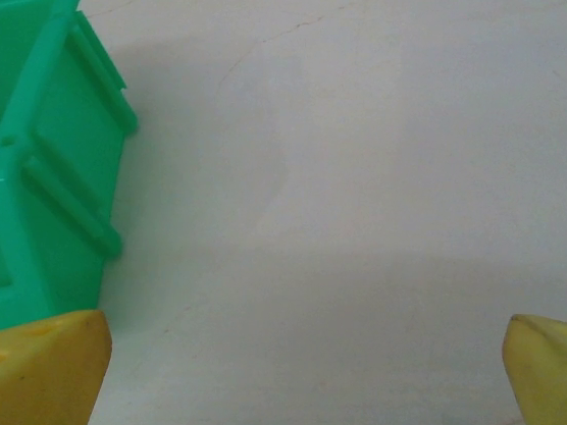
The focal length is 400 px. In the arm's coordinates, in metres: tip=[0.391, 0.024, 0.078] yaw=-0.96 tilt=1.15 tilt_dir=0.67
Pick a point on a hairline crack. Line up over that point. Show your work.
Hairline crack: at (314, 16)
Where the gripper would land: (330, 395)
Gap right in the picture: about -0.003 m
Gap up in the picture: about 0.262 m
Picture right, in the arm's axes = (cos(yaw), sin(yaw)) = (cos(-0.96), sin(-0.96)) = (0.574, -0.819)
Picture up, in the arm's axes = (-sin(yaw), cos(yaw)) = (0.819, 0.574)
Move = gap right * picture right + gap up * picture up = -0.003 * (0.574, -0.819) + 0.262 * (0.819, 0.574) = (0.213, 0.153) m
Goal = tip + move = (0.391, 0.024) + (0.213, 0.153) = (0.604, 0.177) m
Length of the move = sqrt(0.213^2 + 0.153^2) = 0.262 m
Lined up already (within 0.02 m)? 0.262 >= 0.02, so no
